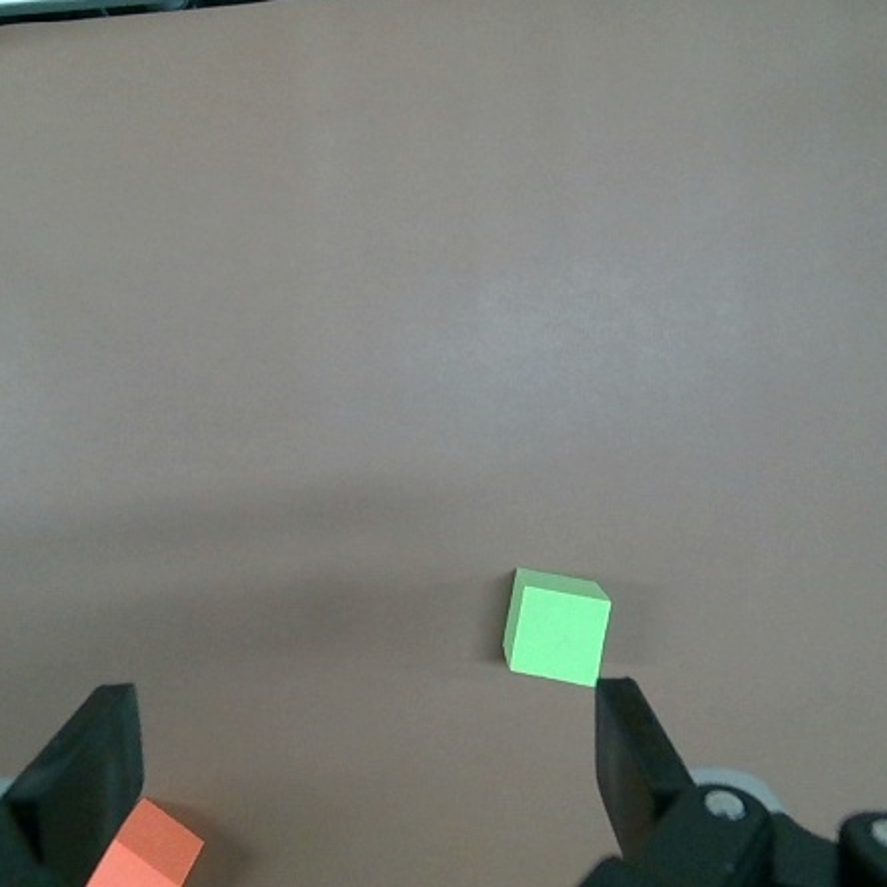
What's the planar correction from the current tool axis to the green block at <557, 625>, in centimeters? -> right 10.7 centimeters; down 12.9 centimeters
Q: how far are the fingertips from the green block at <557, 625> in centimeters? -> 38.9 centimeters
